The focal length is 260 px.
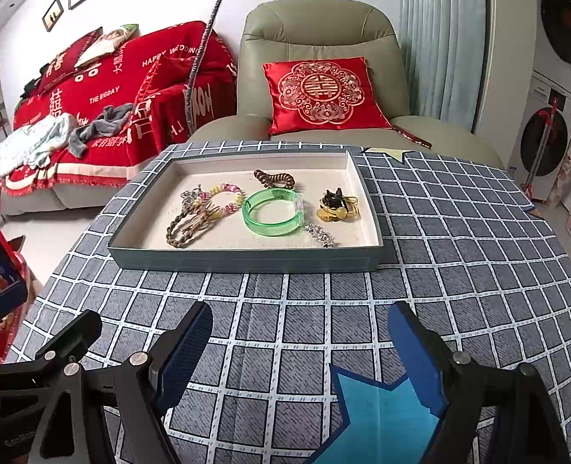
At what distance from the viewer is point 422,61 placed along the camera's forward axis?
36.49 inches

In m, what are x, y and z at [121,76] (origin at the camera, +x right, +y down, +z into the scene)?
(-1.072, -1.003, 1.208)

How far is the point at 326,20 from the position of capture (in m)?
0.873

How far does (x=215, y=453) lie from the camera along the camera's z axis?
0.129 metres

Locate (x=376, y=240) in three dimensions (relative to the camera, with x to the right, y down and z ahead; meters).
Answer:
(0.088, 0.008, 0.242)

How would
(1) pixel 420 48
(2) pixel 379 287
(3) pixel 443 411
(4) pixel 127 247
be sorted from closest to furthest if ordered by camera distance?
(3) pixel 443 411 → (2) pixel 379 287 → (4) pixel 127 247 → (1) pixel 420 48

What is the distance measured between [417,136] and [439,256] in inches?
25.30

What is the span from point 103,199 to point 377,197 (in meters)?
1.288

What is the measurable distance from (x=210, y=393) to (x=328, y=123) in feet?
2.705

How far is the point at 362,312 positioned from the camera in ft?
0.702

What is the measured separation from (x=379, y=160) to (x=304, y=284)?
29.7 cm

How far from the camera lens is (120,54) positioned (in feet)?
3.742

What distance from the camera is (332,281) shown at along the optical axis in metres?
0.241

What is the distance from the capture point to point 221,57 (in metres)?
1.245

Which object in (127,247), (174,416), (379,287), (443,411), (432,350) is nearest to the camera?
(443,411)

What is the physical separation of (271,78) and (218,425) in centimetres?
105.1

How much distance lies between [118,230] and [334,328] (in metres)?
0.261

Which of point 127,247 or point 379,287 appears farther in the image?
point 127,247

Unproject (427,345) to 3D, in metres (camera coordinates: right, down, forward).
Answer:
(0.049, 0.039, 0.075)

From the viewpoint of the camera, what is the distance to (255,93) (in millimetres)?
994

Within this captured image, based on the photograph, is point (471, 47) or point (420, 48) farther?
point (420, 48)

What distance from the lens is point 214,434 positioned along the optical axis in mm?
140
